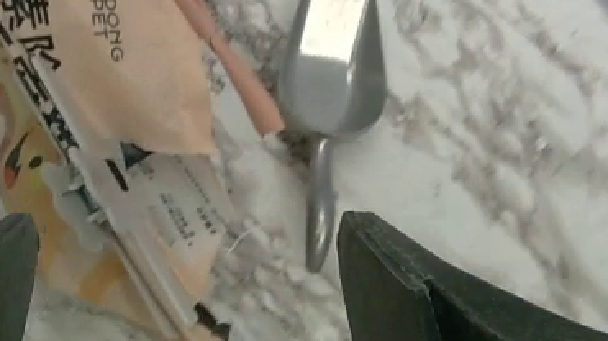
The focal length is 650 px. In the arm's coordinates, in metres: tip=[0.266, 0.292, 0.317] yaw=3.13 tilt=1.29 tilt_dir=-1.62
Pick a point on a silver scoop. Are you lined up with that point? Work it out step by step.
Silver scoop: at (333, 76)
Going straight down, the gripper lands at: (143, 332)
Gap right in the image ≈ 0.146 m
Gap up in the image ≈ 0.209 m
Image right, in the arm's axes = (cos(yaw), sin(yaw)) = (cos(3.13), sin(3.13)) = (-1.000, 0.012)
Image up, in the arm's axes = (-sin(yaw), cos(yaw)) = (-0.012, -1.000)
Move = gap right × image right + gap up × image up = 0.146 × (-1.000, 0.012) + 0.209 × (-0.012, -1.000) = (-0.149, -0.207) m
Target = tip + move = (0.266, 0.292) + (-0.149, -0.207) = (0.117, 0.085) m
Length of the move = √((-0.149)² + (-0.207)²) = 0.255 m
Lined up (within 0.02 m)? 0.255 ≥ 0.02, so no
